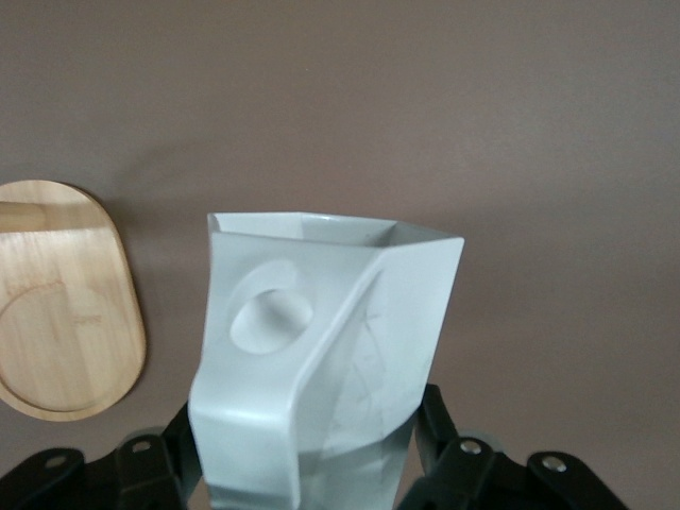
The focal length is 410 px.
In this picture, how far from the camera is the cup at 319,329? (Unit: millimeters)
97

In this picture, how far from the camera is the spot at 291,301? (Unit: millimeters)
101

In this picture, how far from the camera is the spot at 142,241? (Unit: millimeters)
377

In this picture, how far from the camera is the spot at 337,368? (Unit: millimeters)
107

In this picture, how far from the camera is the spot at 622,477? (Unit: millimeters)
487

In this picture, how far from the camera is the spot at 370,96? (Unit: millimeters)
397

